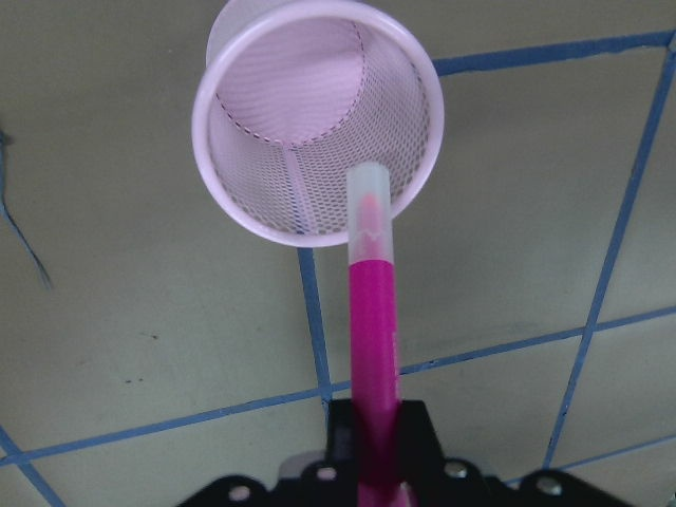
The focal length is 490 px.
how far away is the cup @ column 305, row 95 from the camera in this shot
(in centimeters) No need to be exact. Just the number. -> 26
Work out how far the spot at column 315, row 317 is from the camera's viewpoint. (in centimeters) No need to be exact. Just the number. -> 36
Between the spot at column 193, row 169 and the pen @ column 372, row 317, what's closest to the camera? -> pen @ column 372, row 317
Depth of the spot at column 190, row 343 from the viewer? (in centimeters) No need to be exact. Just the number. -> 35
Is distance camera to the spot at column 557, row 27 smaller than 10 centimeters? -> No.
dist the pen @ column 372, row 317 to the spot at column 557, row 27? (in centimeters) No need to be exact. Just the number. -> 22
